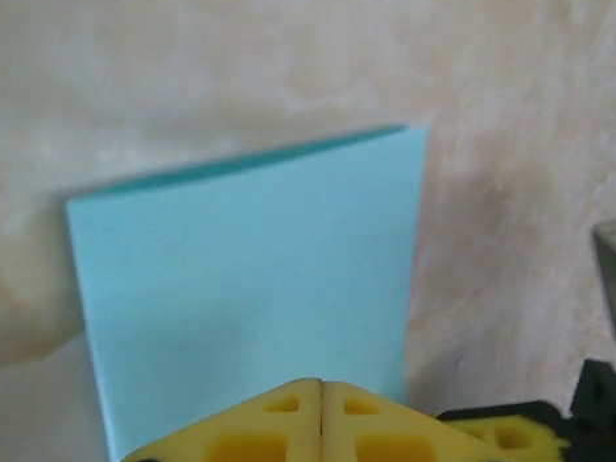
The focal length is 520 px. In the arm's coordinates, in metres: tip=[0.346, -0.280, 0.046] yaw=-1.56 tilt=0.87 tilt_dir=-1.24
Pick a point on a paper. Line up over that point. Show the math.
Paper: pixel (239, 276)
Spot straight below the gripper: (218, 355)
Gap right in the image ≈ 0.006 m
Gap up in the image ≈ 0.017 m
Image right, in the arm's axes = (cos(yaw), sin(yaw)) = (cos(-1.56), sin(-1.56)) = (0.011, -1.000)
Image up, in the arm's axes = (-sin(yaw), cos(yaw)) = (1.000, 0.011)
Move = gap right × image right + gap up × image up = 0.006 × (0.011, -1.000) + 0.017 × (1.000, 0.011) = (0.017, -0.006) m
Goal = tip + move = (0.346, -0.280) + (0.017, -0.006) = (0.363, -0.286) m
Length of the move = √(0.017² + (-0.006)²) = 0.018 m
Lined up before moving (within 0.02 m)? 0.018 < 0.02, so yes
